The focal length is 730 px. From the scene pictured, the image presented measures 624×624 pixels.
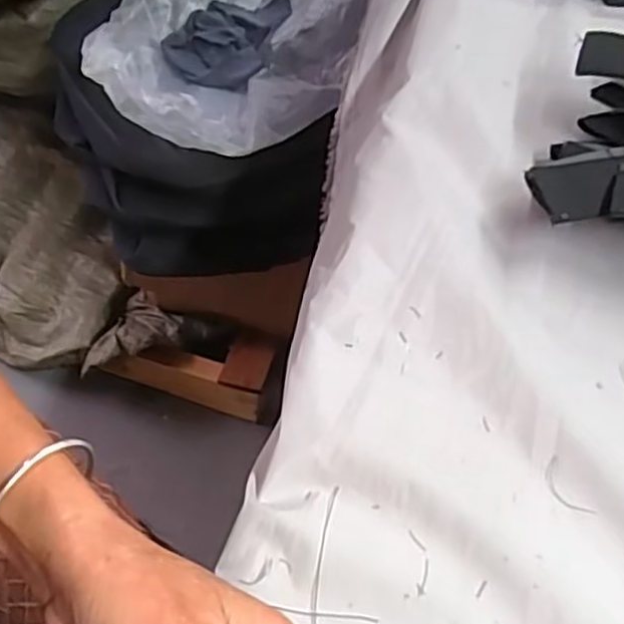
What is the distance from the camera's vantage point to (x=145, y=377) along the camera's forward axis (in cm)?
116.6

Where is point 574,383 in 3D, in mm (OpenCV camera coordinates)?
(129, 36, 394)

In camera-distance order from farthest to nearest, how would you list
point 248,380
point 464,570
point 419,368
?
point 248,380
point 419,368
point 464,570

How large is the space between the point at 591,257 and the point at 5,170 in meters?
1.176

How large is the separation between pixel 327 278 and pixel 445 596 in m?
0.183

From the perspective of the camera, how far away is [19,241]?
4.075 ft

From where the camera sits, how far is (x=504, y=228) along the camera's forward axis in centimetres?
45.8

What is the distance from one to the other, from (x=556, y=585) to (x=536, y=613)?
0.015 metres

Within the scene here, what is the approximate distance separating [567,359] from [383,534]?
13.9 centimetres

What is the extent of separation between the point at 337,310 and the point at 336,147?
9.01 inches

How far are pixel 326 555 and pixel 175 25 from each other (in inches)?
31.58

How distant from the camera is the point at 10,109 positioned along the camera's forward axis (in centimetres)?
139.4

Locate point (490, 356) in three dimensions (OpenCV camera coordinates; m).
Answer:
(0.090, 0.023, 0.402)

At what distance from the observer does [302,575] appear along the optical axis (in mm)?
329

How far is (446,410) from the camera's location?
14.97 inches

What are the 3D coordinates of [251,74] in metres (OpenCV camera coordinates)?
(-0.080, -0.295, 0.902)

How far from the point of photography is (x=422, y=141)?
0.486 m

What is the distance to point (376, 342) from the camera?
0.401m

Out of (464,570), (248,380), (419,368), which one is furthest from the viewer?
(248,380)

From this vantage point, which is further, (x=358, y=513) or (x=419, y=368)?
(x=419, y=368)

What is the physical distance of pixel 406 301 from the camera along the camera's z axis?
0.414 metres

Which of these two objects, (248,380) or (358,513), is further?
(248,380)
